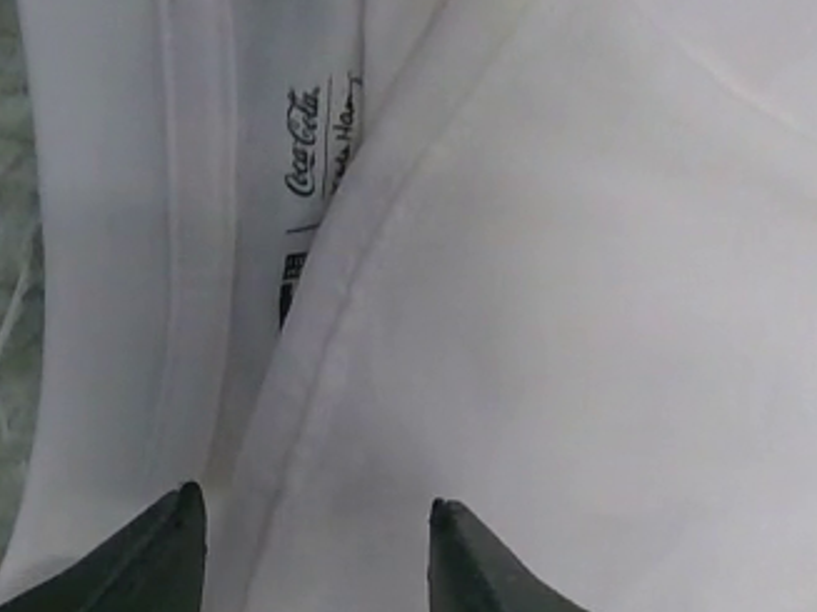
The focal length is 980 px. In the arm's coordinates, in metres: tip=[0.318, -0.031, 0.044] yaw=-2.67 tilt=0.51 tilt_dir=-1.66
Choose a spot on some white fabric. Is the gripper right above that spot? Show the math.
White fabric: at (733, 268)
Spot straight below the gripper: (286, 454)
Gap right in the picture: about 0.085 m
Gap up in the picture: about 0.025 m
Picture right, in the arm's axes = (cos(yaw), sin(yaw)) = (cos(-2.67), sin(-2.67)) = (-0.891, -0.454)
Picture up, in the arm's axes = (-sin(yaw), cos(yaw)) = (0.454, -0.891)
Move = gap right * picture right + gap up * picture up = 0.085 * (-0.891, -0.454) + 0.025 * (0.454, -0.891) = (-0.064, -0.061) m
Target = tip + move = (0.318, -0.031) + (-0.064, -0.061) = (0.254, -0.092) m
Length of the move = sqrt((-0.064)^2 + (-0.061)^2) = 0.088 m
Lined up (within 0.02 m)? 0.088 >= 0.02, so no
